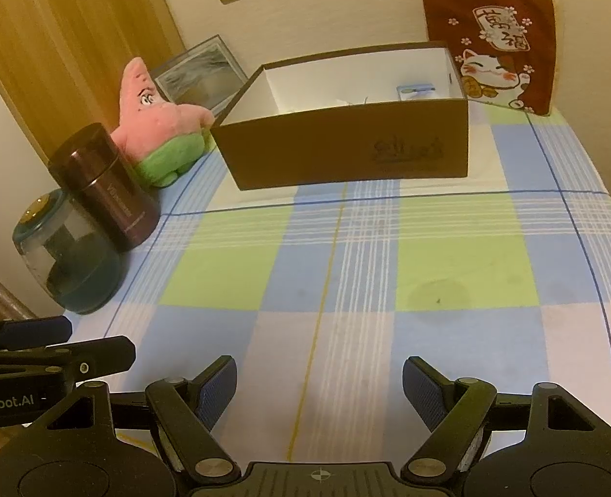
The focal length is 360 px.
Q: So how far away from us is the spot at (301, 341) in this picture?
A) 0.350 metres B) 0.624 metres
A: A
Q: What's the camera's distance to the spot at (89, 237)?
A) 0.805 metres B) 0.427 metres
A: B
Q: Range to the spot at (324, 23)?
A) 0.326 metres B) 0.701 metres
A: B
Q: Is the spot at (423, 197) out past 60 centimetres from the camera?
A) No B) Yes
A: A
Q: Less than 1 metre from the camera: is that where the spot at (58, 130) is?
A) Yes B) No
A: A
